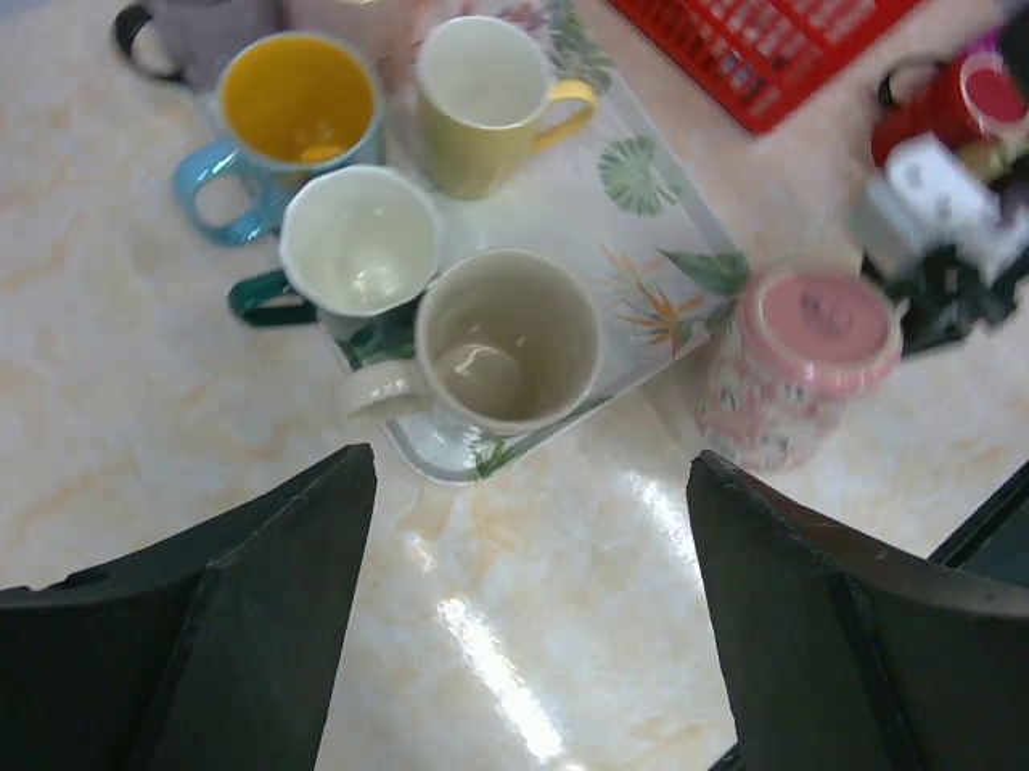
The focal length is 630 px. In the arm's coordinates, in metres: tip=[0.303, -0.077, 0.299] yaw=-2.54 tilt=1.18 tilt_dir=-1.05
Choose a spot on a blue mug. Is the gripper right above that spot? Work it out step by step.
Blue mug: pixel (301, 103)
Where the gripper would land: (451, 538)
Error right in the image ≈ -0.105 m
Error up in the image ≈ 0.245 m
Image right, in the arm's axes = (cos(yaw), sin(yaw)) = (cos(-2.54), sin(-2.54)) = (-0.824, -0.566)
Image up, in the arm's axes = (-sin(yaw), cos(yaw)) = (0.566, -0.824)
Move = error right × image right + error up × image up = -0.105 × (-0.824, -0.566) + 0.245 × (0.566, -0.824) = (0.225, -0.142) m
New position = tip + move = (0.303, -0.077) + (0.225, -0.142) = (0.528, -0.219) m
Length of the move = √(0.225² + (-0.142)²) = 0.266 m
Lined up (within 0.02 m)? 0.266 ≥ 0.02, so no
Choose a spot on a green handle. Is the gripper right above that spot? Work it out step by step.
Green handle: pixel (251, 296)
Where the gripper would land: (451, 538)
Error right in the image ≈ -0.115 m
Error up in the image ≈ 0.115 m
Image right, in the arm's axes = (cos(yaw), sin(yaw)) = (cos(-2.54), sin(-2.54)) = (-0.824, -0.566)
Image up, in the arm's axes = (-sin(yaw), cos(yaw)) = (0.566, -0.824)
Move = error right × image right + error up × image up = -0.115 × (-0.824, -0.566) + 0.115 × (0.566, -0.824) = (0.160, -0.030) m
New position = tip + move = (0.303, -0.077) + (0.160, -0.030) = (0.463, -0.107) m
Length of the move = √(0.160² + (-0.030)²) = 0.163 m
Lined up (within 0.02 m)? 0.163 ≥ 0.02, so no
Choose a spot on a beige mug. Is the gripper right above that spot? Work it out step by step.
Beige mug: pixel (508, 338)
Where the gripper would land: (451, 538)
Error right in the image ≈ 0.029 m
Error up in the image ≈ 0.124 m
Image right, in the arm's axes = (cos(yaw), sin(yaw)) = (cos(-2.54), sin(-2.54)) = (-0.824, -0.566)
Image up, in the arm's axes = (-sin(yaw), cos(yaw)) = (0.566, -0.824)
Move = error right × image right + error up × image up = 0.029 × (-0.824, -0.566) + 0.124 × (0.566, -0.824) = (0.046, -0.119) m
New position = tip + move = (0.303, -0.077) + (0.046, -0.119) = (0.349, -0.196) m
Length of the move = √(0.046² + (-0.119)²) = 0.128 m
Lined up (within 0.02 m)? 0.128 ≥ 0.02, so no
